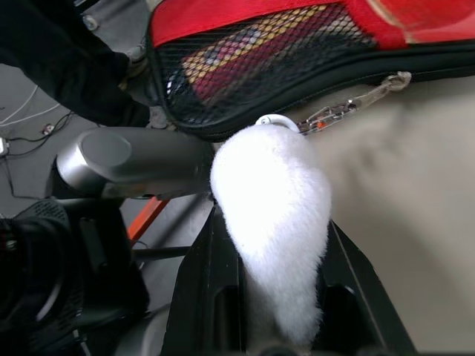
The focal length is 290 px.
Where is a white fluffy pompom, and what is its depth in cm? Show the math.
Pixel: (274, 200)
Edge pixels: (249, 128), (319, 320)
Span in the image = √((319 − 249)² + (320 − 128)²) = 204 px
True span ≈ 4.8 cm
Distance from the camera = focal length × true span / span in the image = 290 × 4.8 / 204 = 6.8 cm
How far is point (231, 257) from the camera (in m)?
0.066
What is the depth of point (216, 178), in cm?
7.5
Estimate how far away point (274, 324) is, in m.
0.063
